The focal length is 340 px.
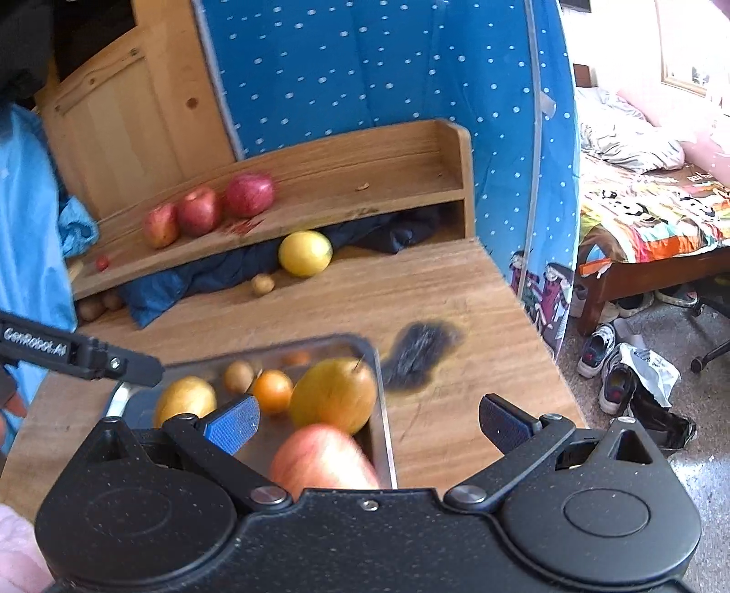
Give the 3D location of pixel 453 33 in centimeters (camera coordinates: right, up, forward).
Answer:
(10.4, 34.9, 30.7)

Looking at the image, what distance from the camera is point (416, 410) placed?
9.66 inches

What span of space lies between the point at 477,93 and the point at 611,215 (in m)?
0.927

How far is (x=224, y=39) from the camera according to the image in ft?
0.998

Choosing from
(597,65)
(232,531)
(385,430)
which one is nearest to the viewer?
(232,531)

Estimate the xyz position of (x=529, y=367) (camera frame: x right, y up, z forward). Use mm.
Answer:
(128, -43, 250)

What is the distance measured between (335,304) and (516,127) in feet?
1.087

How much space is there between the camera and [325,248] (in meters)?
0.386

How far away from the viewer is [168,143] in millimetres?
396

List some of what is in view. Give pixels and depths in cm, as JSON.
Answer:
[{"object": "pink-red apple", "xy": [322, 461], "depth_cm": 16.3}, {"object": "yellow-green pear", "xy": [334, 394], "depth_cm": 20.1}]

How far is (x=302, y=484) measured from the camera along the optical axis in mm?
156

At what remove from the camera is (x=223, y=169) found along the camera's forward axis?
0.423 meters

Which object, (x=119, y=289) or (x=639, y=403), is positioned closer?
(x=119, y=289)

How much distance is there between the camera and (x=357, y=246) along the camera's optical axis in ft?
1.441

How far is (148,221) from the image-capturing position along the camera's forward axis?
391 millimetres

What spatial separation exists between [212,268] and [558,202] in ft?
1.628

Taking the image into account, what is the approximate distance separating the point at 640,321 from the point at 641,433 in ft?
4.650

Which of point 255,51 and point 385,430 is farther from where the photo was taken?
point 255,51
